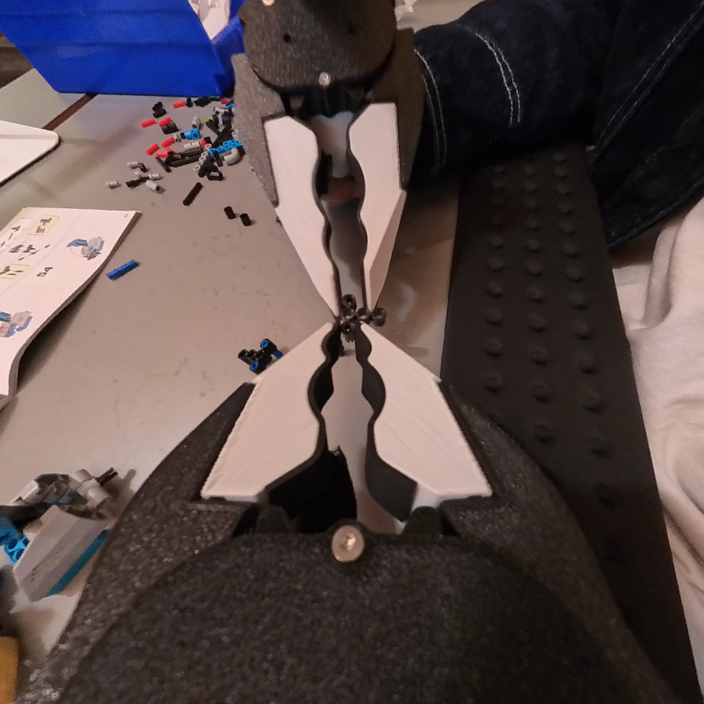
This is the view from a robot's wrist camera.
Question: Which is the more distant of the point at (506, 468) and the point at (369, 13)?
[1] the point at (506, 468) [2] the point at (369, 13)
Answer: [2]

Question: Give me the range from the camera to the point at (678, 69).
[1] 0.718 meters [2] 0.168 meters [3] 0.348 meters
Answer: [2]

Question: How far from the camera would you say the point at (677, 618) is?
[1] 0.056 meters [2] 0.111 meters
Answer: [2]

Question: Report the depth difference of the point at (644, 278) with respect to the point at (330, 440).
[1] 0.188 meters [2] 0.057 meters [3] 0.104 meters [4] 0.032 meters
Answer: [4]

Question: What distance separates the point at (542, 404) from the camera?
[1] 0.152 meters [2] 0.073 meters
Answer: [1]

Question: From the point at (677, 618), how far is the point at (330, 440)?
[1] 0.155 meters [2] 0.053 meters [3] 0.031 meters [4] 0.091 meters
Answer: [1]

